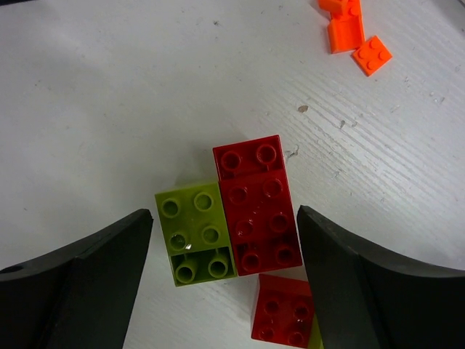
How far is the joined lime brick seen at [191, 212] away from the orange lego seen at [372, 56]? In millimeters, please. Around 131 mm
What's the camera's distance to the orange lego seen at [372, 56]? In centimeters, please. Around 15.9 cm
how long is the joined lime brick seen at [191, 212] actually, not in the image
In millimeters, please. Around 47 mm
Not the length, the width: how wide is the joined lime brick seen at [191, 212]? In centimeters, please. Around 3.1 cm
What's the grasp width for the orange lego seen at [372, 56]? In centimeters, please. Around 1.7 cm
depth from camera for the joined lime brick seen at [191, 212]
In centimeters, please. Around 13.5 cm
